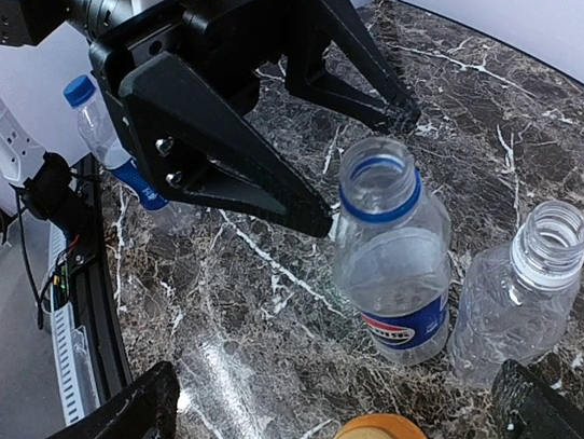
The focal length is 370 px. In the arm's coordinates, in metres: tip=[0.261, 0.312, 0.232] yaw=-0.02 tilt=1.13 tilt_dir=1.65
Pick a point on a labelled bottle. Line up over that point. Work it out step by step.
Labelled bottle: pixel (391, 269)
Spot straight below the gripper: (381, 420)
Gap right in the image ≈ 0.017 m
Gap up in the image ≈ 0.059 m
Image right, in the arm's axes = (cos(yaw), sin(yaw)) = (cos(-0.02), sin(-0.02)) = (1.000, -0.020)
Image up, in the arm's axes = (-sin(yaw), cos(yaw)) = (0.020, 1.000)
Move = gap right × image right + gap up × image up = 0.017 × (1.000, -0.020) + 0.059 × (0.020, 1.000) = (0.018, 0.059) m
Goal = tip + move = (0.261, 0.312) + (0.018, 0.059) = (0.279, 0.371) m
Length of the move = √(0.018² + 0.059²) = 0.062 m
Lined up before the move (within 0.02 m)? 0.062 ≥ 0.02, so no
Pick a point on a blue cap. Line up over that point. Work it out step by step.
Blue cap: pixel (78, 93)
Spot straight below the gripper: (381, 420)
Gap right in the image ≈ -0.243 m
Gap up in the image ≈ 0.232 m
Image right, in the arm's axes = (cos(yaw), sin(yaw)) = (cos(-0.02), sin(-0.02)) = (1.000, -0.020)
Image up, in the arm's axes = (-sin(yaw), cos(yaw)) = (0.020, 1.000)
Move = gap right × image right + gap up × image up = -0.243 × (1.000, -0.020) + 0.232 × (0.020, 1.000) = (-0.238, 0.237) m
Goal = tip + move = (0.261, 0.312) + (-0.238, 0.237) = (0.023, 0.549) m
Length of the move = √((-0.238)² + 0.237²) = 0.336 m
Lined up before the move (within 0.02 m)? 0.336 ≥ 0.02, so no
